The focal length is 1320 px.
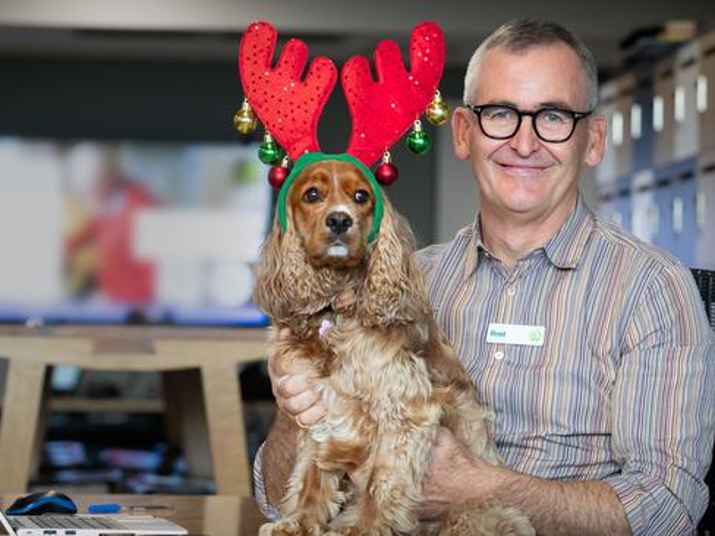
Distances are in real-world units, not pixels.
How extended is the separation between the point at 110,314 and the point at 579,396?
655 cm

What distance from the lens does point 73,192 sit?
8.25 meters

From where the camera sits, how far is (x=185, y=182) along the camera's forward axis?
27.3ft

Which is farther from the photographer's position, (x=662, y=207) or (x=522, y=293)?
(x=662, y=207)

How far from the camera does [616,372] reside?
188cm

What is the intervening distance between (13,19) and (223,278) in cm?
213

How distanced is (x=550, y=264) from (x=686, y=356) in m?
0.28

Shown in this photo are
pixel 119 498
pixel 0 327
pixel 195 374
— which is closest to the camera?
pixel 119 498

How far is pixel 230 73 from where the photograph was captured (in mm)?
8556

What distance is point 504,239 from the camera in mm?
2067

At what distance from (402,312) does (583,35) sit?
222 inches

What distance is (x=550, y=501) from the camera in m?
1.70

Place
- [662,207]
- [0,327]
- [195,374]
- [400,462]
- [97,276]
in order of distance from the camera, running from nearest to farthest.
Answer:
[400,462], [0,327], [195,374], [662,207], [97,276]

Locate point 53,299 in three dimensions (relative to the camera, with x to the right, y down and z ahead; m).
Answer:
(-1.89, 0.20, 8.17)

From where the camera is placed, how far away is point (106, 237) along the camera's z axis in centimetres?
826

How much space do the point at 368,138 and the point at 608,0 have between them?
555cm

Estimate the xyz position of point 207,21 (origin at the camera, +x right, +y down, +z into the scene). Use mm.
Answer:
(-788, -1295, 6927)

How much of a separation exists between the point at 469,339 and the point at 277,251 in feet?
1.21

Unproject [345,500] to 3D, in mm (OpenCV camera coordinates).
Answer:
(-16, 303, 1727)

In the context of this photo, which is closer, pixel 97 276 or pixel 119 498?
pixel 119 498

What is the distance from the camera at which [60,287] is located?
8185 mm

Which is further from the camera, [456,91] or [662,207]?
[456,91]

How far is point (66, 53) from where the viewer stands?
8.27 meters
